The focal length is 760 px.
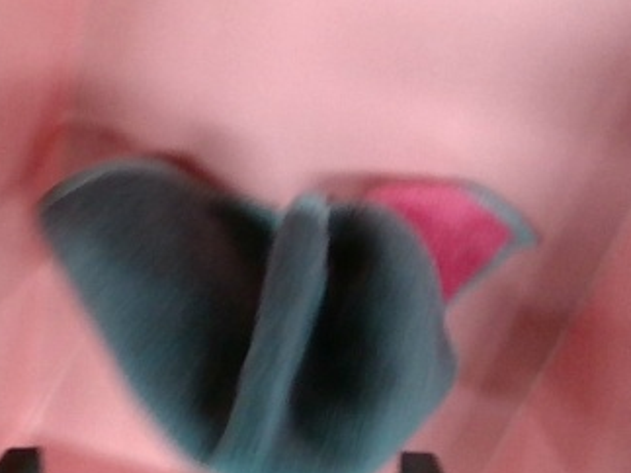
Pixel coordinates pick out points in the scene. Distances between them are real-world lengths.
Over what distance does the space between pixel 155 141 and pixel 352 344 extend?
0.376 ft

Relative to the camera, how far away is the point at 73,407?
362mm

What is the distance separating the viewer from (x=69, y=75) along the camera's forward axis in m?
0.277

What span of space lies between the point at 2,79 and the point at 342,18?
0.117 meters

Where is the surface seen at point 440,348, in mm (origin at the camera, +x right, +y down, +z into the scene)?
(42, 38, 259)

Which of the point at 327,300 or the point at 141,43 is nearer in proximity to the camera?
the point at 327,300

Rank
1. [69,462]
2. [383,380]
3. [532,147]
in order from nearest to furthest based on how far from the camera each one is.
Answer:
[383,380]
[532,147]
[69,462]

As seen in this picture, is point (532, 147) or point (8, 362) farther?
point (8, 362)

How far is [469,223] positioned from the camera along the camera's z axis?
299 mm

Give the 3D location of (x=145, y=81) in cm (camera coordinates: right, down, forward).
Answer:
(-6.4, -5.9, 28.0)

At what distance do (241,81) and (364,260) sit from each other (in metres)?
0.082

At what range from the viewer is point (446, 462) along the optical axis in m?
0.366

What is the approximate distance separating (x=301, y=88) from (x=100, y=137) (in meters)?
0.082

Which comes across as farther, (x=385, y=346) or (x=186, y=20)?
(x=186, y=20)

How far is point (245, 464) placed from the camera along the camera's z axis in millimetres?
210

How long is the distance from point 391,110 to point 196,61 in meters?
0.075

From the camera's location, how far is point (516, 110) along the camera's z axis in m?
0.281

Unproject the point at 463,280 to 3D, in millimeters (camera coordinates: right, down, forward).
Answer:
(59, 17, 306)

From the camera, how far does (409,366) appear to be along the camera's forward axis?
0.793 ft

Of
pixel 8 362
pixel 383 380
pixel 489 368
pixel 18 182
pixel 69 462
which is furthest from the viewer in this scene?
pixel 69 462

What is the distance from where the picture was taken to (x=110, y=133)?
0.956 feet

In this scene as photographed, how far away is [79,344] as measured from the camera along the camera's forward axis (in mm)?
344

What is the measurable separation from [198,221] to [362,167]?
7.0 cm
